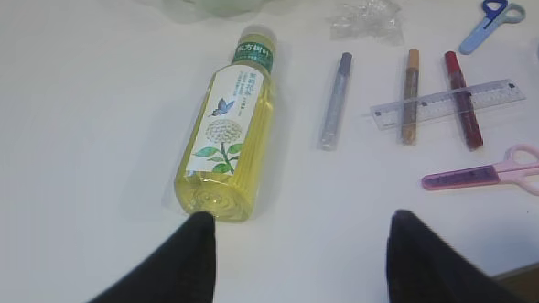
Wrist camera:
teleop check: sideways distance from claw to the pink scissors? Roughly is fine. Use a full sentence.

The side offset from the fingertips to the pink scissors works out to 8 inches to the right.

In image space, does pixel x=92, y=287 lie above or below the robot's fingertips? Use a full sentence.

Pixel x=92, y=287 appears below the robot's fingertips in the frame.

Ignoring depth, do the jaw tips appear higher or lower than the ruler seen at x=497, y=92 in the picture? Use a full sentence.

In the picture, the jaw tips appear lower than the ruler seen at x=497, y=92.

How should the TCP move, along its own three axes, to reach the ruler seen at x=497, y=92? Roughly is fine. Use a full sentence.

It's 8 inches to the right, 3 inches down and 14 inches forward in the gripper's frame.

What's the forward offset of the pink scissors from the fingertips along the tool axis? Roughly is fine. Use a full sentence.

The forward offset of the pink scissors from the gripper's fingertips along the gripper's pointing direction is 11 inches.

